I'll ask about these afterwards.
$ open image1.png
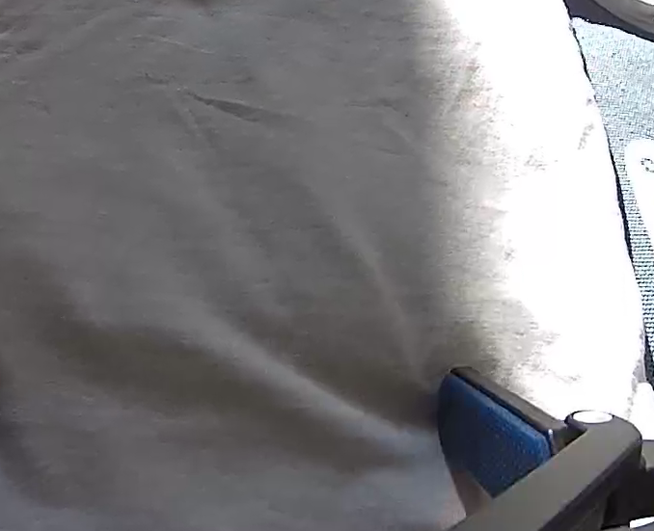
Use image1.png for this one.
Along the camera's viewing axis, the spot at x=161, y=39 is twenty-three centimetres out.
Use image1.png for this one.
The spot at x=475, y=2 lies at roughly twenty-six centimetres from the camera.
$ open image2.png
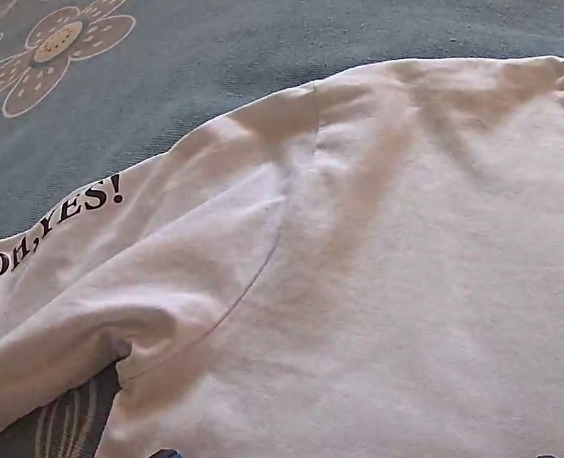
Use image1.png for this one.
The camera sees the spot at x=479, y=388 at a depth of thirteen centimetres.
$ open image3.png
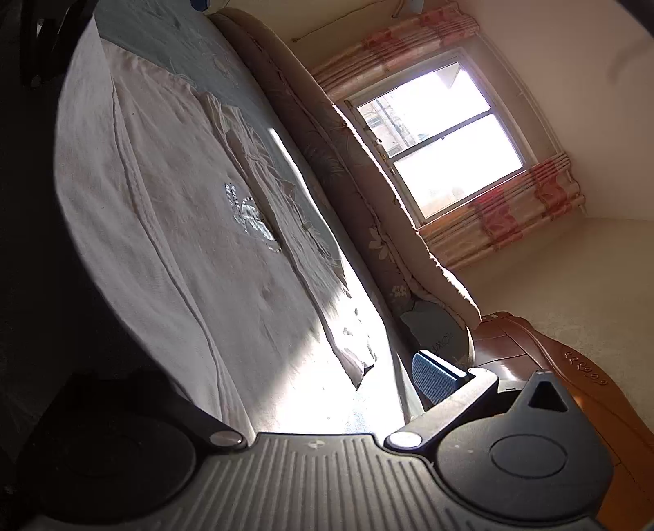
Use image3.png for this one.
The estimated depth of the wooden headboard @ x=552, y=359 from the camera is ninety-seven centimetres.
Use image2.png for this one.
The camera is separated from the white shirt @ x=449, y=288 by seventeen centimetres.
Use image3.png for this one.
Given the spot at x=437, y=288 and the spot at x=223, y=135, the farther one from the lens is the spot at x=437, y=288.
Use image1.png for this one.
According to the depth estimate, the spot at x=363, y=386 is sixteen centimetres from the camera.
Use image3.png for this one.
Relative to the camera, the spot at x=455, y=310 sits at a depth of one hundred seven centimetres.
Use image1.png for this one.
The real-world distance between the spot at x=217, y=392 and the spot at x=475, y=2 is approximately nineteen centimetres.
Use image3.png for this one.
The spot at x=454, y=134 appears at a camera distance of two hundred forty-one centimetres.
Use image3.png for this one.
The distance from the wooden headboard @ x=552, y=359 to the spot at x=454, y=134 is two hundred twenty-four centimetres.
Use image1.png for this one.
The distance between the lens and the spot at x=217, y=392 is fifteen centimetres.
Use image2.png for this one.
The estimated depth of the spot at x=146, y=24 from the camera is thirty-seven centimetres.
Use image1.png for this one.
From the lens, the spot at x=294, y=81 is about twenty-two centimetres away.
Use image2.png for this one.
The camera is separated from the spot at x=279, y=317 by eighteen centimetres.
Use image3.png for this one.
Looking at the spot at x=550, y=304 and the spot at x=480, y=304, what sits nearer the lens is the spot at x=550, y=304.
